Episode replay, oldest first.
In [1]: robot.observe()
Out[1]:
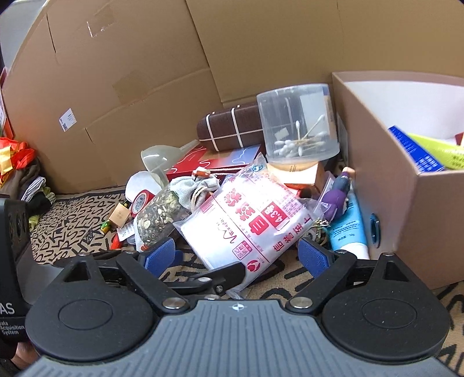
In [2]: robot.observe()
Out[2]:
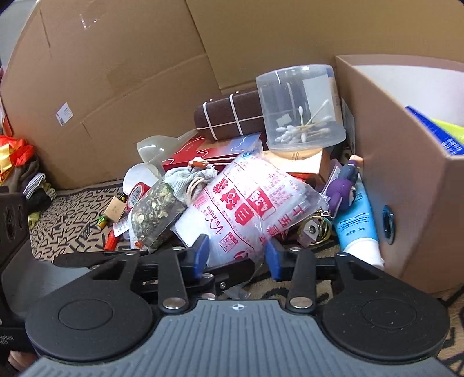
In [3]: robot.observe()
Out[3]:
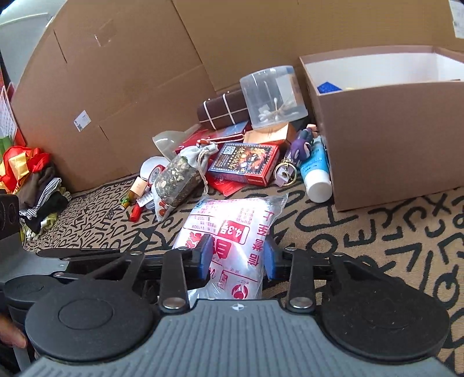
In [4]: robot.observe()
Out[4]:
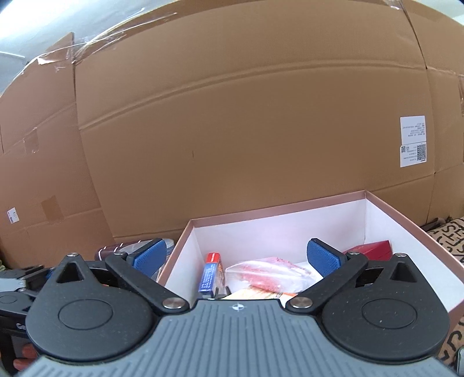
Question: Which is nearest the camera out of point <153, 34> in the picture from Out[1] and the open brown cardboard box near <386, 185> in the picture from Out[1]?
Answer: The open brown cardboard box near <386, 185> in the picture from Out[1] is closer.

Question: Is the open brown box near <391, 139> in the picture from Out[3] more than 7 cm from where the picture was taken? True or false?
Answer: True

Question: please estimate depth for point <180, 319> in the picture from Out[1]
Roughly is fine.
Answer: Roughly 5 cm.

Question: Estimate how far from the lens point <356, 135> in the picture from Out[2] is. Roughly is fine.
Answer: Looks like 20 cm.

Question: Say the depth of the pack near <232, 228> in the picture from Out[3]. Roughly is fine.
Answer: Around 14 cm.

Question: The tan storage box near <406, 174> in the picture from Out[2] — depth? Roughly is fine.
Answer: The depth is 8 cm.

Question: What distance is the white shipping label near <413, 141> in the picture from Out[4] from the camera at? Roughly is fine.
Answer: Maybe 30 cm.

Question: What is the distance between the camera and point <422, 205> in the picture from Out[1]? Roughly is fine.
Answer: Close to 7 cm.

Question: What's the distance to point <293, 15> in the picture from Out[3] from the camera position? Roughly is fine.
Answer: The depth is 28 cm.

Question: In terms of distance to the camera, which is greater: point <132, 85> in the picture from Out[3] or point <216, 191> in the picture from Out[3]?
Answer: Farther: point <132, 85> in the picture from Out[3]

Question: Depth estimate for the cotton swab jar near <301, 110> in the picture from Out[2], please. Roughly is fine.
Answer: Roughly 20 cm from the viewpoint.

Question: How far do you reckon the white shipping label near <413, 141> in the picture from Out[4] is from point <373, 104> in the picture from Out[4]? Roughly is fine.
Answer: Roughly 12 cm.

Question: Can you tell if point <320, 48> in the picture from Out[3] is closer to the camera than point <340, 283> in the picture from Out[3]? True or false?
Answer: False

